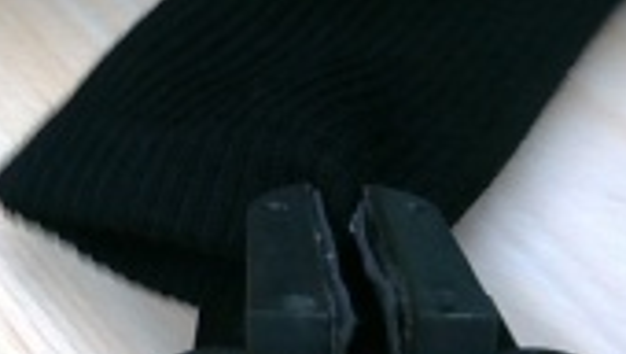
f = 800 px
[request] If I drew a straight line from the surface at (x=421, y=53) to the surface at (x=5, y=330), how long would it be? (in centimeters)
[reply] Somewhere around 8.4 centimeters.
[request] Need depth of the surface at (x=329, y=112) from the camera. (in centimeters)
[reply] I'd say 12.1 centimeters.
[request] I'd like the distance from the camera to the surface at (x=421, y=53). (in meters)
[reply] 0.133 meters.
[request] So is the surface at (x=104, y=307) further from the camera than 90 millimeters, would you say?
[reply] Yes.
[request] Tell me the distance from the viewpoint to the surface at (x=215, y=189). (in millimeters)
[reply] It's about 107 millimeters away.
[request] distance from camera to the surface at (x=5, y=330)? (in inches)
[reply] Somewhere near 5.3 inches.
